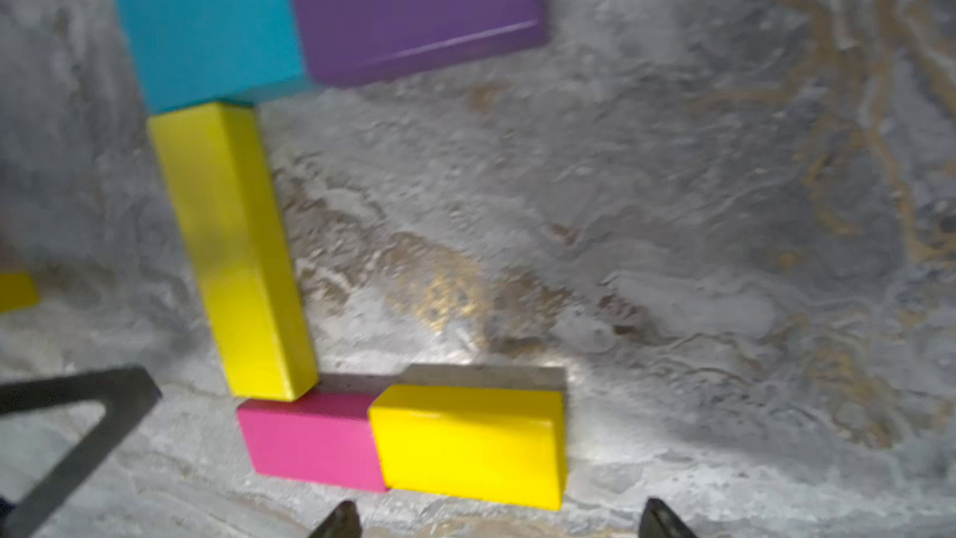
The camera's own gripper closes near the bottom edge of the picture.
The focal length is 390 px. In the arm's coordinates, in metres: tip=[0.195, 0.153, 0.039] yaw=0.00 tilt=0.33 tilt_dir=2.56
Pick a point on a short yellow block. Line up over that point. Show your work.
Short yellow block: pixel (469, 444)
Going straight down, the gripper lands at: (526, 468)
Offset right in the image ≈ -0.017 m
Offset up in the image ≈ 0.004 m
Image right, in the arm's axes = (cos(yaw), sin(yaw)) = (cos(0.00), sin(0.00)) = (1.000, 0.000)
Image up, in the arm's axes = (-sin(yaw), cos(yaw)) = (0.000, 1.000)
Move = offset right × image right + offset up × image up = -0.017 × (1.000, 0.000) + 0.004 × (0.000, 1.000) = (-0.017, 0.004) m
New position = tip + move = (0.195, 0.153) + (-0.017, 0.004) = (0.178, 0.157) m
Distance to move = √((-0.017)² + 0.004²) = 0.017 m
Lined up before the move (within 0.02 m)? 0.017 < 0.02, so yes
